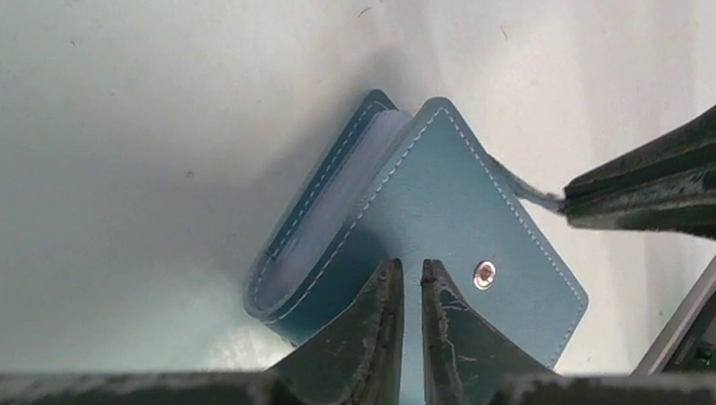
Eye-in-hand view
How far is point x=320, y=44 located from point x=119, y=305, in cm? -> 8.3
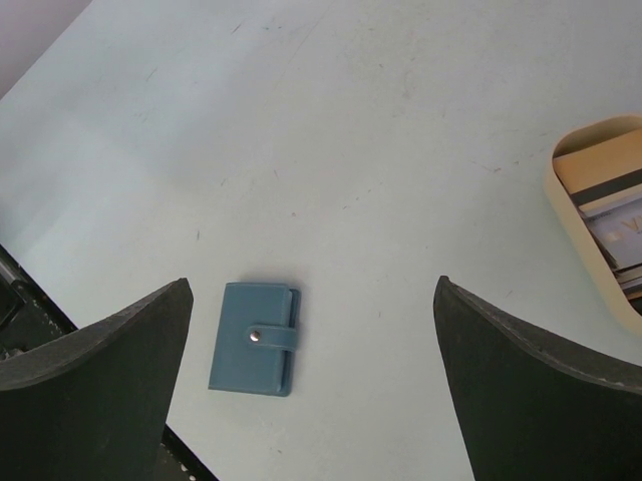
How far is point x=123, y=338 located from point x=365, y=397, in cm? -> 32.3
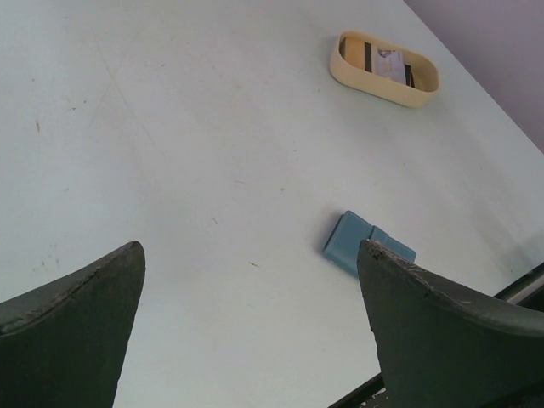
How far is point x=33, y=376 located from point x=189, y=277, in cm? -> 33.5
